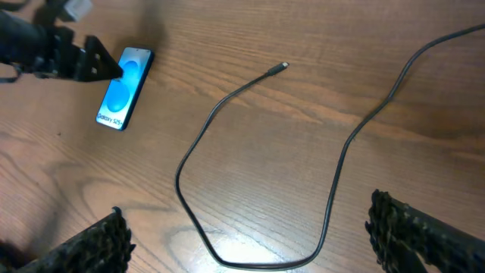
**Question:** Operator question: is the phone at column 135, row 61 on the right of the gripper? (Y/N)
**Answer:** N

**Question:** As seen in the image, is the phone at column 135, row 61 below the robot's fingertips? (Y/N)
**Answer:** N

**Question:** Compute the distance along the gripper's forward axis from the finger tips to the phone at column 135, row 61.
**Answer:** 39.2 cm

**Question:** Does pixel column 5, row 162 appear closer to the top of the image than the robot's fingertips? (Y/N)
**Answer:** Y

